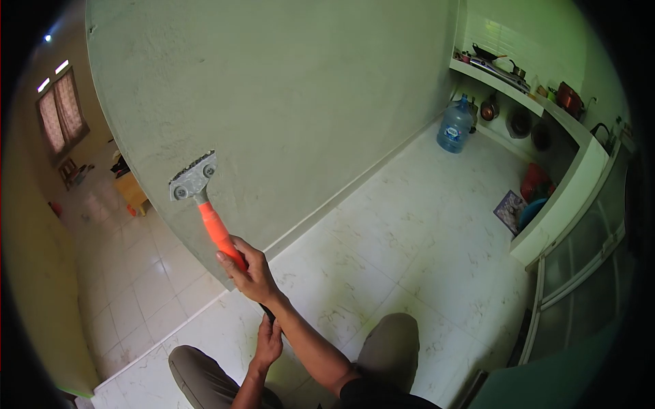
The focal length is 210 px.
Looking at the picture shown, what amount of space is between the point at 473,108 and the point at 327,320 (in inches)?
100.57

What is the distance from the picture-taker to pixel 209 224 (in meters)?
0.312

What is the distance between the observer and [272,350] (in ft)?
1.164

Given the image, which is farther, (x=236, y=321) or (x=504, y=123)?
(x=504, y=123)

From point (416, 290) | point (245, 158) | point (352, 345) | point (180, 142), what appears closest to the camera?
point (180, 142)

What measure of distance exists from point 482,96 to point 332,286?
8.291ft

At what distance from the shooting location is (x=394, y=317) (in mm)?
383

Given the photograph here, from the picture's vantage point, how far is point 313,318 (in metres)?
0.737

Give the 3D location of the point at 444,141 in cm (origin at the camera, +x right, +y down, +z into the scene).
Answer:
(105.9, -54.0, 149.9)

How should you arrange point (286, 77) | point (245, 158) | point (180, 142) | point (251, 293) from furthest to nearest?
1. point (245, 158)
2. point (286, 77)
3. point (180, 142)
4. point (251, 293)

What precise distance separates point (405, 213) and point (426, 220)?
5.21 inches

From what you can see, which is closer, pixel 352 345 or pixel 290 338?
pixel 290 338

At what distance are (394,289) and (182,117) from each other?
93.6 cm

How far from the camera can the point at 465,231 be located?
3.293ft

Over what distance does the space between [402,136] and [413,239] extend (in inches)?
32.95

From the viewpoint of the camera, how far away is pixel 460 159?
1.449m

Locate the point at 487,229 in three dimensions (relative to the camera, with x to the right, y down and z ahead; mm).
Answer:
(1071, 155, 1021)

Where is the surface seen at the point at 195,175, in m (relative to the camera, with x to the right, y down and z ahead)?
(-0.199, -0.047, 0.291)

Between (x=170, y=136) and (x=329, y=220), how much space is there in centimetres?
84.1

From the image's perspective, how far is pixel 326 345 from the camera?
35.3 cm

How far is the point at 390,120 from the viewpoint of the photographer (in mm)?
1062

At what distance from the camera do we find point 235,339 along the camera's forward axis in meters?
0.658

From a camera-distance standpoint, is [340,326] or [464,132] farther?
[464,132]
